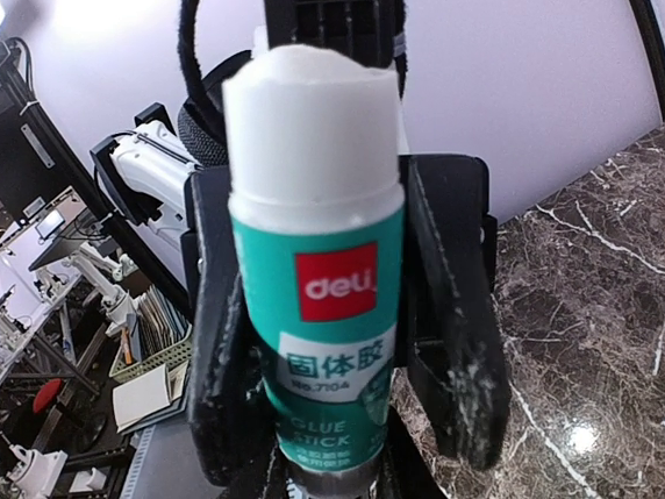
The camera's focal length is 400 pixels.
If someone said the white strip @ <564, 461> is nearer the camera than the small white cap @ <313, 118>, would they be right or wrong?
Wrong.
Swinging the camera to the left, is the white strip lost from view earlier or later than the middle of the current shot?
Earlier.
Which wording, farther from or closer to, turns 'the small white cap @ <313, 118> is ___ the lens than the white strip' into an incorrect statement?
Farther from.
In the camera view, does sliding the small white cap @ <313, 118> away from the white strip mean moving it left or right?
Left.
